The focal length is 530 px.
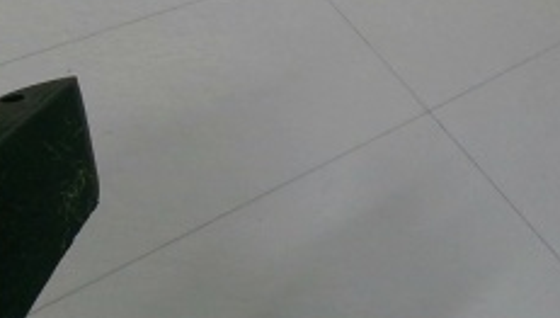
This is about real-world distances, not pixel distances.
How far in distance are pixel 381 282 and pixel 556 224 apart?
0.222 ft

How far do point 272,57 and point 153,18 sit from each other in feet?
0.167

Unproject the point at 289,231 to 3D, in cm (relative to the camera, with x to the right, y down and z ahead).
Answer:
(0.4, 2.3, 17.0)

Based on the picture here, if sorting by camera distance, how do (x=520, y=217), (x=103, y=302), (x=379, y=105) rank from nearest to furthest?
(x=103, y=302)
(x=520, y=217)
(x=379, y=105)

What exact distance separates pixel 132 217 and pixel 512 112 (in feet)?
0.480

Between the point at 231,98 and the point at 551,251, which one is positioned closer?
the point at 551,251

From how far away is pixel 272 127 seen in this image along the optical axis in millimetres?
190

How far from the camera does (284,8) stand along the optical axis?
0.223 m

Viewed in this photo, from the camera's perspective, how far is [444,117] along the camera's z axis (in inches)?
7.78

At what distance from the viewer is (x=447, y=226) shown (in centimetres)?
17.4

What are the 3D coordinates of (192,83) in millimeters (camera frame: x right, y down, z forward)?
(-32, -28, 199)

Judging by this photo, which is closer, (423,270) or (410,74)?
(423,270)

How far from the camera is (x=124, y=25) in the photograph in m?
0.212

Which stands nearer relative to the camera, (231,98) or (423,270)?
(423,270)

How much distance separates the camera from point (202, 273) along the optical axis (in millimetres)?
161

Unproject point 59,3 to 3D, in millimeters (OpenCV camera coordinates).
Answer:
(-88, -62, 215)

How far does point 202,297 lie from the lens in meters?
0.158

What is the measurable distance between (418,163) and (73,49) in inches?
5.32

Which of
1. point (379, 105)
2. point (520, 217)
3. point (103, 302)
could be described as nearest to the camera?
point (103, 302)

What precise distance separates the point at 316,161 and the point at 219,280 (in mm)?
53

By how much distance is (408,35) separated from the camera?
0.721 ft

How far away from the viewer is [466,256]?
0.554 feet

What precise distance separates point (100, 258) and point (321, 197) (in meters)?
0.071
